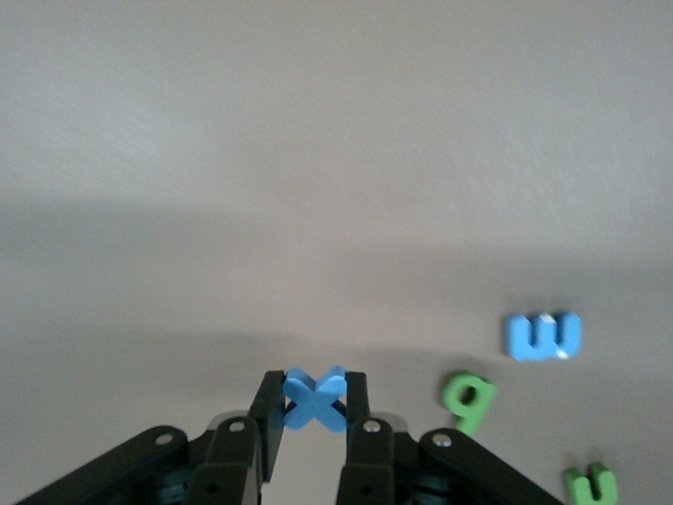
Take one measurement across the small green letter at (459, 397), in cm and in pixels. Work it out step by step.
True span: about 2.6 cm
Edge pixels: (444, 389), (485, 412)
Span in pixels = sqrt((485 - 444)^2 + (412 - 389)^2) = 47 px
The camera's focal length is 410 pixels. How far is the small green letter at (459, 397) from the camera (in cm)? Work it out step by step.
Distance from the camera = focal length * true span / span in pixels = 410 * 2.6 / 47 = 22.7 cm
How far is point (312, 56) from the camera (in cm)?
20.0
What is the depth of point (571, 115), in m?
0.205
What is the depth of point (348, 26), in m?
0.198
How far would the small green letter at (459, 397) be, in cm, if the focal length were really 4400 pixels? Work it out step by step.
Distance from the camera = focal length * true span / span in pixels = 4400 * 2.6 / 47 = 243.4 cm
